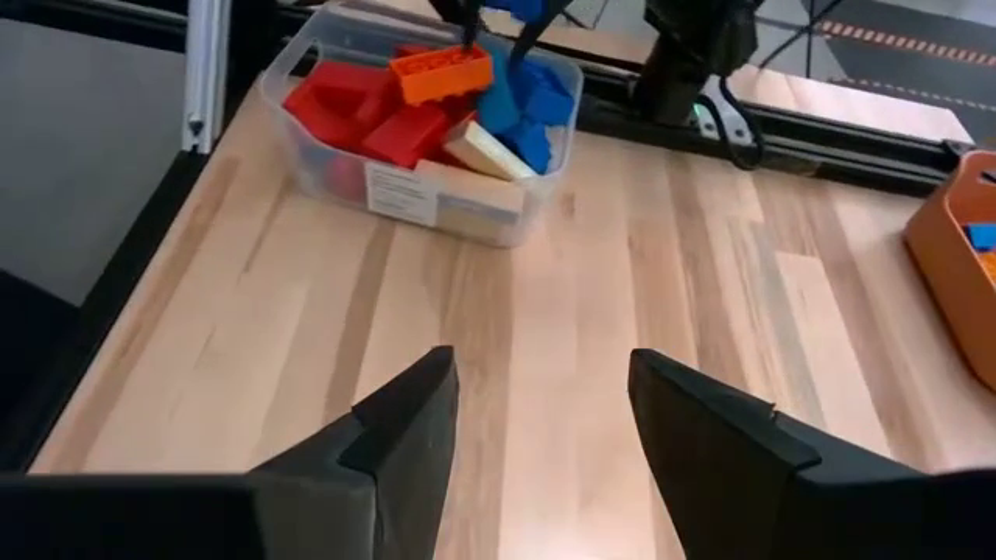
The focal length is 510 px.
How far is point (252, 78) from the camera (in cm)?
41.8
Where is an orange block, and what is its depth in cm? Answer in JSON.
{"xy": [444, 72], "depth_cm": 33.3}
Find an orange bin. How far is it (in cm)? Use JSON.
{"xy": [959, 204], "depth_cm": 44.6}
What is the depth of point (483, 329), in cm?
33.4
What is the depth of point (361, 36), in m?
0.391
